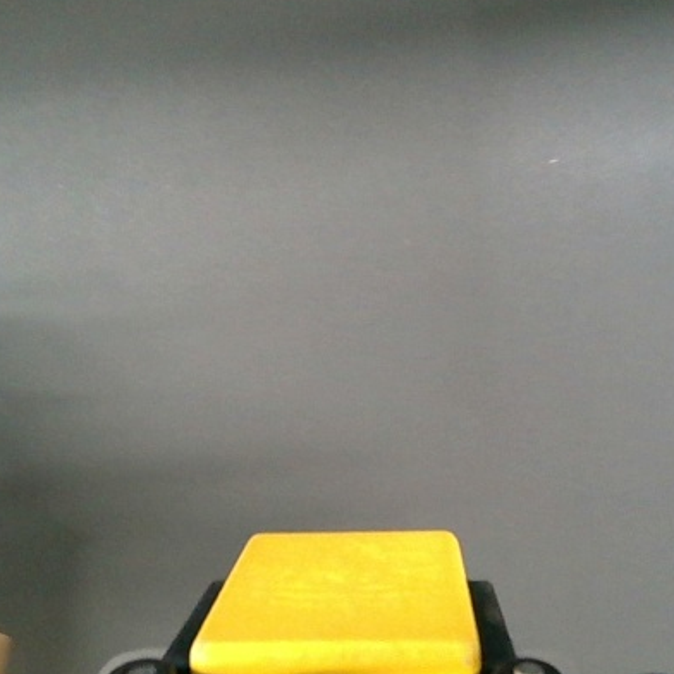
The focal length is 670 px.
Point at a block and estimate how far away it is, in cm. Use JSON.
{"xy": [336, 649], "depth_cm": 11.3}
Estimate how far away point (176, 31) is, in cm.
51.3
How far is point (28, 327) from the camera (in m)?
0.569
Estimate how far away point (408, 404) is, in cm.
56.3
